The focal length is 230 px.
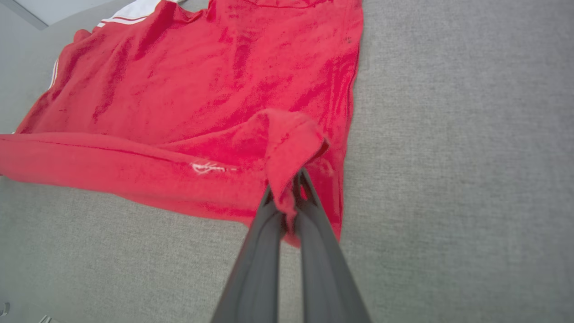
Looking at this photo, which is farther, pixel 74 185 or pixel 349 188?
pixel 74 185

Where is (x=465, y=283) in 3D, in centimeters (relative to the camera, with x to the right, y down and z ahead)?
(10.3, 7.1, 12.5)

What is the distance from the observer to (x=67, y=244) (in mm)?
208

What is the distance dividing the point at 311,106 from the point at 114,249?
0.692 ft

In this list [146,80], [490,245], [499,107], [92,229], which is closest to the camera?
[490,245]

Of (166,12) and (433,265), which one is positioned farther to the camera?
(166,12)

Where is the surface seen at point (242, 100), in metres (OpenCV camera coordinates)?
(-0.039, -0.054, 0.196)

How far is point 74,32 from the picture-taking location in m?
0.381

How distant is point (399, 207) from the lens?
14.5 centimetres

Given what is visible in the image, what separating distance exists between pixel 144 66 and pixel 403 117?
10.82 inches

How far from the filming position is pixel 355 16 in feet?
0.660

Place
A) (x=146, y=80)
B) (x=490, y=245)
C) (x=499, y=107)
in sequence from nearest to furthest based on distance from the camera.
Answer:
(x=490, y=245)
(x=499, y=107)
(x=146, y=80)

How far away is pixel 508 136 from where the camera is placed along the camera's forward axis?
14.2 cm

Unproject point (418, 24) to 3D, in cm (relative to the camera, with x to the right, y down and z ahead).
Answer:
(11.4, -11.9, 18.8)

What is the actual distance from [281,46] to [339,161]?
12.9cm

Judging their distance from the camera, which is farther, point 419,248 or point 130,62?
point 130,62

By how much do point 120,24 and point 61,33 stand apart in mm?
241

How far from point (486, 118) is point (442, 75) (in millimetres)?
44

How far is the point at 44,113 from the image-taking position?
0.276 metres

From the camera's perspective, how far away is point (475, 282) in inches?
4.90

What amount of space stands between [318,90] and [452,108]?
3.86 inches

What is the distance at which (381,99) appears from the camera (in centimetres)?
16.9

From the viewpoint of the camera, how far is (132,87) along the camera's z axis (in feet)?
0.793
